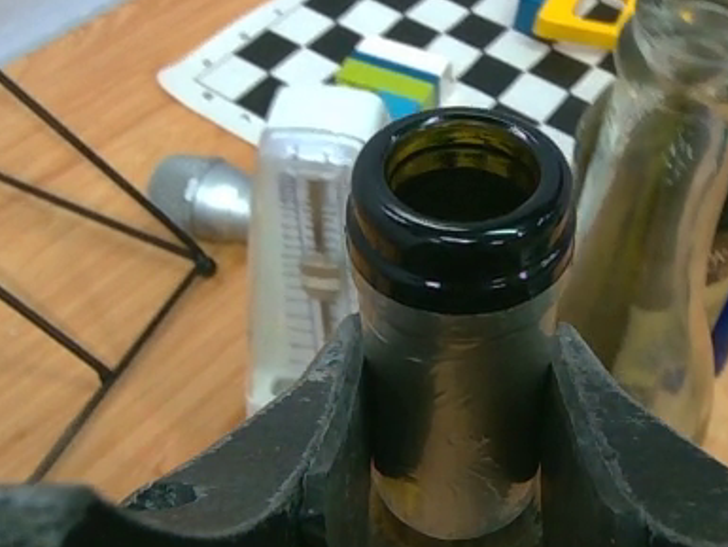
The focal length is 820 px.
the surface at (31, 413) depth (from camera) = 0.448 metres
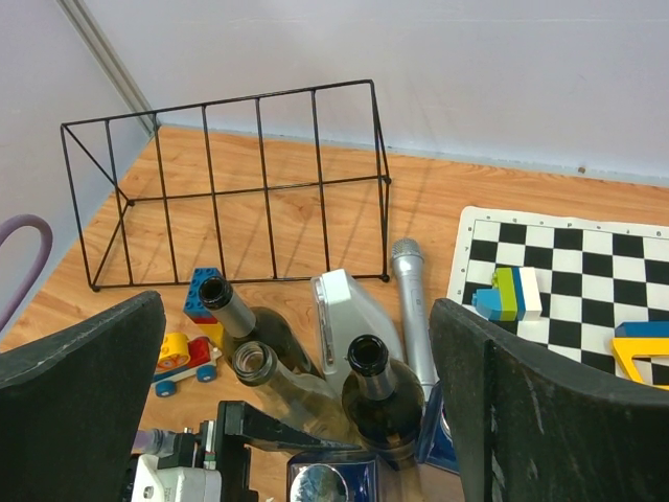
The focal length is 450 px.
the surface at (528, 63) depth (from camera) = 0.626 metres
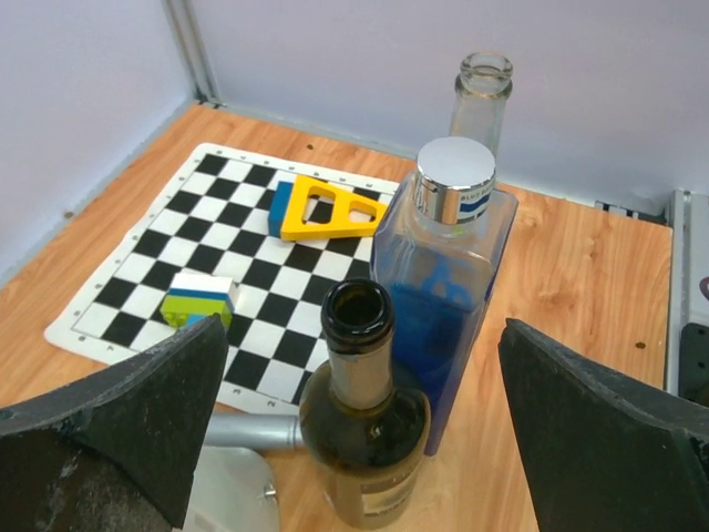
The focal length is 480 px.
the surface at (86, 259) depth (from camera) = 0.578 metres
